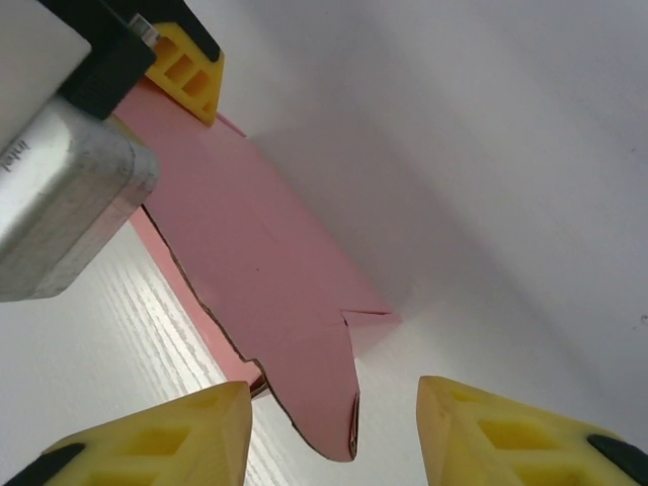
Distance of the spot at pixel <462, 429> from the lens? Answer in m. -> around 0.07 m
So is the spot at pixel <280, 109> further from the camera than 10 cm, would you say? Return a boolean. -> true
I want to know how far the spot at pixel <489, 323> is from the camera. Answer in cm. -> around 21 cm
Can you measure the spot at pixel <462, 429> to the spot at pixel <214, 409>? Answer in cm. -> around 5 cm
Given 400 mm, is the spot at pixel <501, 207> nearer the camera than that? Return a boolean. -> true
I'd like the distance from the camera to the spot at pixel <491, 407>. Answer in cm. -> around 7 cm
